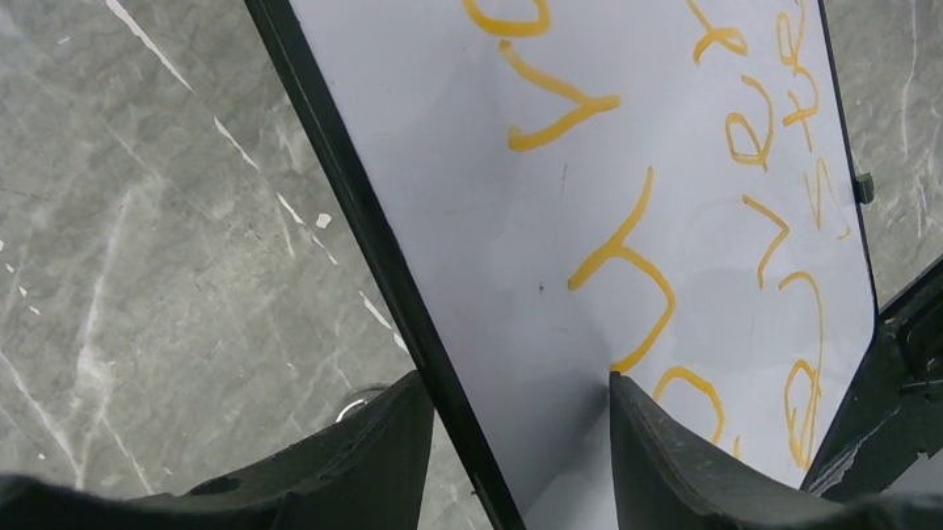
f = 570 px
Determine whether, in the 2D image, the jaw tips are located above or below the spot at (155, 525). above
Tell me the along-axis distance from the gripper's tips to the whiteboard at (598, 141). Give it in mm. approx. 53 mm
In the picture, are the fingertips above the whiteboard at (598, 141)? no
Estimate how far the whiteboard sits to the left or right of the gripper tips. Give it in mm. right: 20 mm
